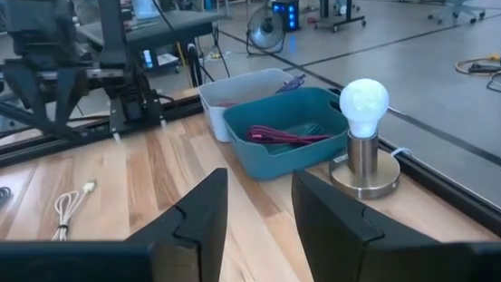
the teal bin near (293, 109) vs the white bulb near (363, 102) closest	the white bulb
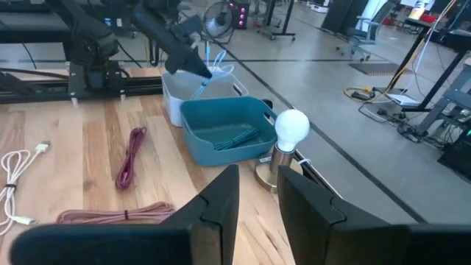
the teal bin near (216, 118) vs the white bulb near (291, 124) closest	the white bulb
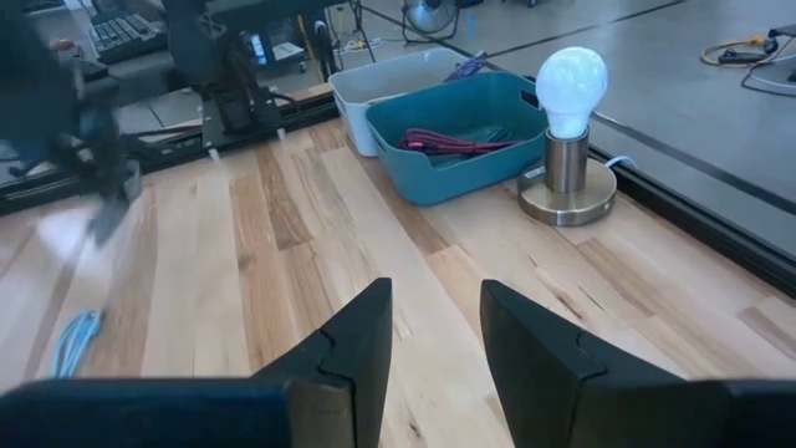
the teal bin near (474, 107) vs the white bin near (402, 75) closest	the teal bin
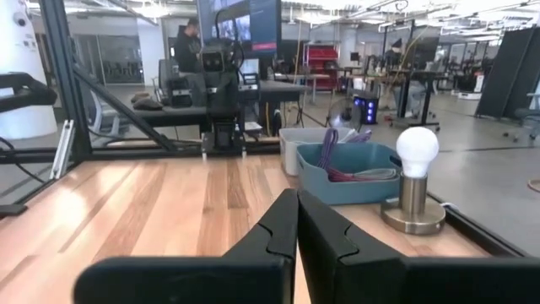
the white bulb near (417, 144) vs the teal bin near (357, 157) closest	the white bulb
